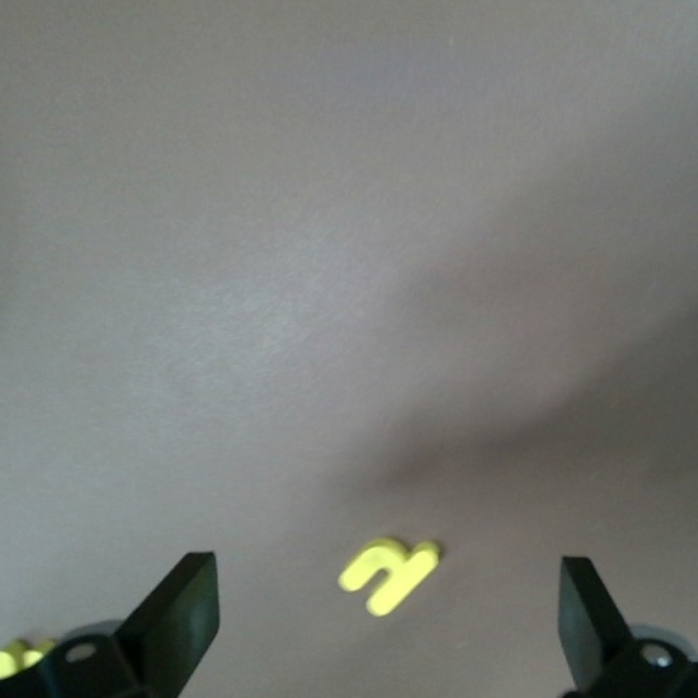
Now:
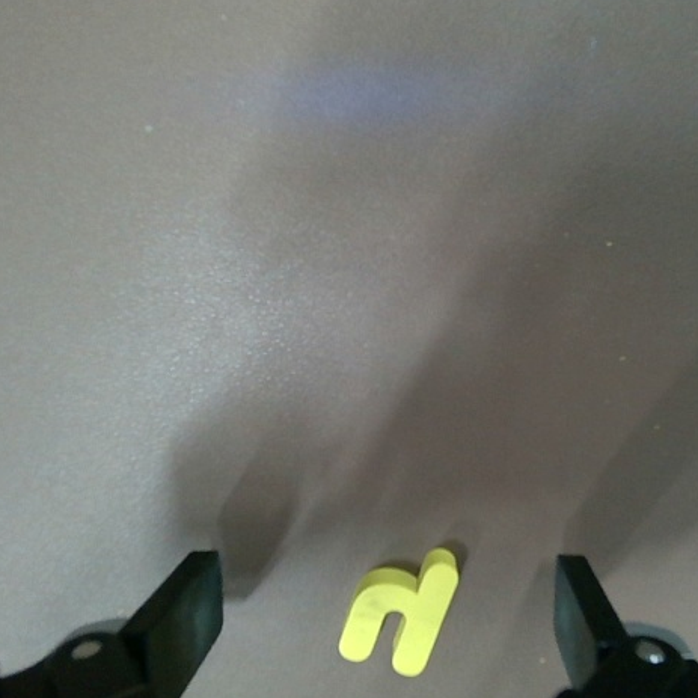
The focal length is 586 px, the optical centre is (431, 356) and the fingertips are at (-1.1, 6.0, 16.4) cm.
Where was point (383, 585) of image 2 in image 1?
[381, 548]
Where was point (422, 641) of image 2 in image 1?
[400, 591]
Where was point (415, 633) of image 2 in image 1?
[395, 586]
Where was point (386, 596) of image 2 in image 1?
[383, 556]
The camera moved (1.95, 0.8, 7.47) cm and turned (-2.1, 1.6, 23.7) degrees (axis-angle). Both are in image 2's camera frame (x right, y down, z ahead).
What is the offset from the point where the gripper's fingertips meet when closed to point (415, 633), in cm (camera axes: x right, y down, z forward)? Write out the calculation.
Same point in image 1: (395, 586)
Lens distortion: small
Without the rotation = (395, 586) rotated by (2.1, -1.6, -23.7) degrees = (470, 561)
Shift in y = 561 - 633 = -72 px
Pixels from centre = 561 - 356 = 205 px
Depth = (focal length * move down - pixels from centre * move ahead) / shift = (586 * 0.8 - 205 * 7.47) / (-72) = (468.8 - 1531.35) / (-72) = -1062.55 / (-72) = 14.8 cm
Right of the camera = (x - centre x) * depth / focal length = (415 - 431) * 14.8 / 586 = -0.4 cm
Down from the camera = (y - centre y) * depth / focal length = (633 - 356) * 14.8 / 586 = 7.0 cm
Offset = (right, down, depth) - fingertips = (-0.4, 7.0, 14.8) - (-1.1, 6.0, 16.4) = (0.7, 1.0, -1.6) cm
Is that point where the fingertips would close? yes
